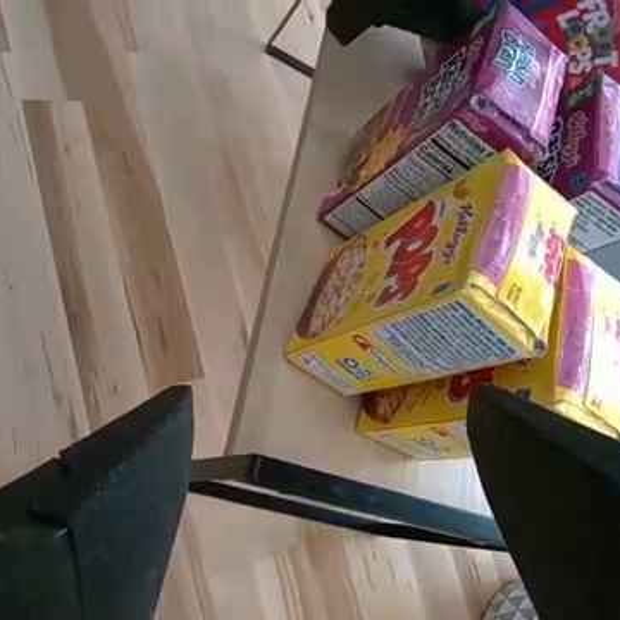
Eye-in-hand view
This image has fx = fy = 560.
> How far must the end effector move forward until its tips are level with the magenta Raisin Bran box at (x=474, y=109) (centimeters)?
14 cm
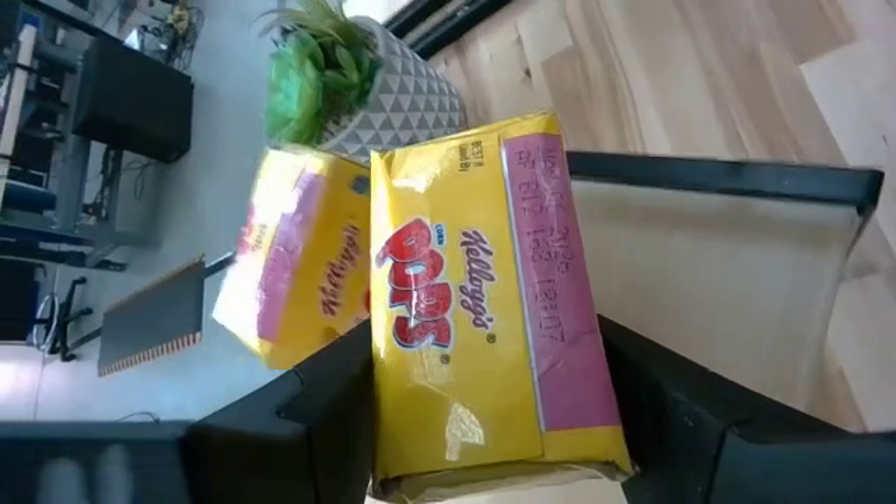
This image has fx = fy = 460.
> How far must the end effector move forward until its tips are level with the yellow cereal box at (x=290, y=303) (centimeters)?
3 cm
